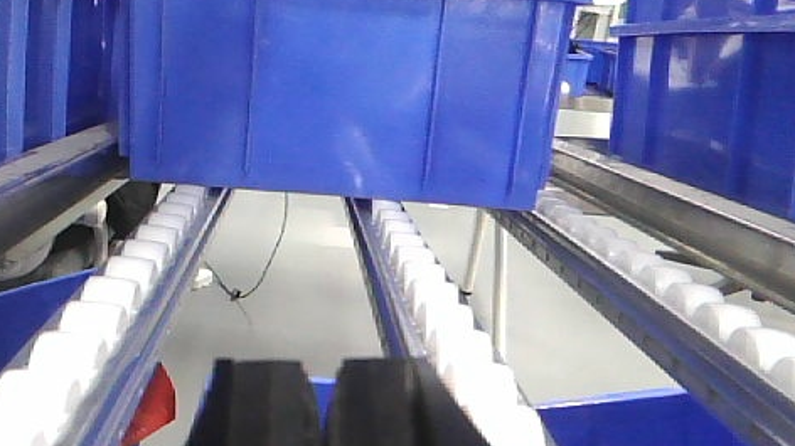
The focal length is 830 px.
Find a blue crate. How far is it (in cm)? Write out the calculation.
Pixel: (330, 66)
Opposite edges: (115, 55), (556, 98)
Apparent size = √((556 - 115)² + (98 - 55)²) = 443 px
Physical size ≈ 33.1 cm
Depth = focal length × physical size / apparent size = 830 × 33.1 / 443 = 62.0 cm
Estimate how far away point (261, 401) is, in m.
0.100
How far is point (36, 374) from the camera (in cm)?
30.1
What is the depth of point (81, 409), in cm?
29.3
